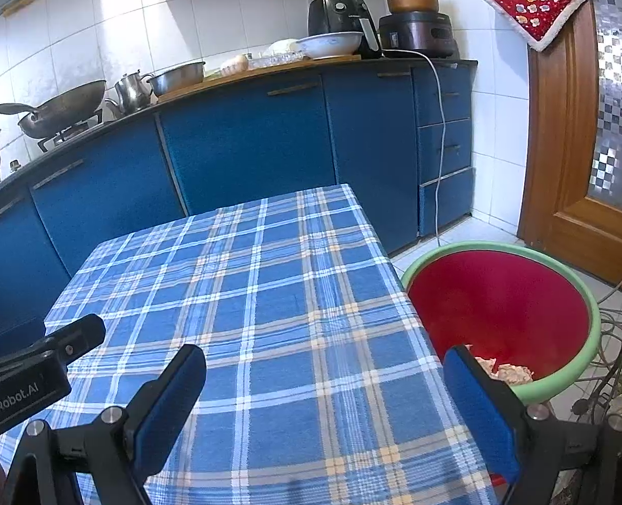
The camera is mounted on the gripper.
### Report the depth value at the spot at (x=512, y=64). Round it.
90 centimeters

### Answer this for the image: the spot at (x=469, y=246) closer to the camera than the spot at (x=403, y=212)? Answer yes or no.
Yes

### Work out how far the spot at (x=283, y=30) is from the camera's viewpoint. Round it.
113 centimeters

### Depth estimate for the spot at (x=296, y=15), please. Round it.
111 centimeters

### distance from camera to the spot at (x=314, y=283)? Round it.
35 centimeters

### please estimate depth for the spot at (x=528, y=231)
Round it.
113 centimeters

